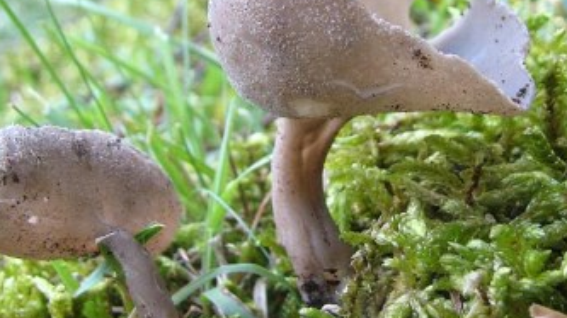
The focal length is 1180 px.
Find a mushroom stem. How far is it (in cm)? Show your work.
Position in the image: (309, 206)
Endpoints: (297, 119), (320, 305)
Size in pixels = √((320 − 297)² + (305 − 119)²) = 187 px
Physical size ≈ 3.3 cm
Distance from the camera = focal length × physical size ÷ size in pixels = 1180 × 3.3 ÷ 187 = 20.8 cm
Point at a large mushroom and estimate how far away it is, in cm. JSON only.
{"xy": [343, 31], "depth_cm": 17.7}
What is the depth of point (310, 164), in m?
0.210
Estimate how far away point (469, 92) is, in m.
0.186
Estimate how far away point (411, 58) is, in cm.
17.9
